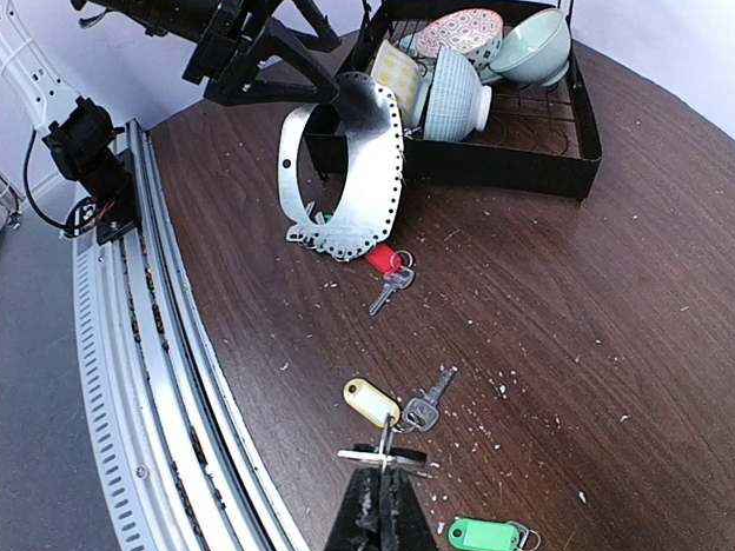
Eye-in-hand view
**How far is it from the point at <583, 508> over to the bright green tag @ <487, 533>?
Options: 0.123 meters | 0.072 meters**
0.072 meters

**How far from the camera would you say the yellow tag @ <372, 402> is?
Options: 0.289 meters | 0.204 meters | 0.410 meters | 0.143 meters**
0.289 meters

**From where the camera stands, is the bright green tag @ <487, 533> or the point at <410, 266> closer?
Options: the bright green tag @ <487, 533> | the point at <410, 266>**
the bright green tag @ <487, 533>

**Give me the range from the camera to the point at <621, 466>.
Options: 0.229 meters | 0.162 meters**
0.229 meters

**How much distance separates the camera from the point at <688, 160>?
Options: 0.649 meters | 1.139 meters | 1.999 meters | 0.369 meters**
0.369 meters

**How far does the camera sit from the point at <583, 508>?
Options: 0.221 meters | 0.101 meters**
0.221 meters

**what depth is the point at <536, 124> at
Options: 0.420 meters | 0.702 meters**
0.420 meters

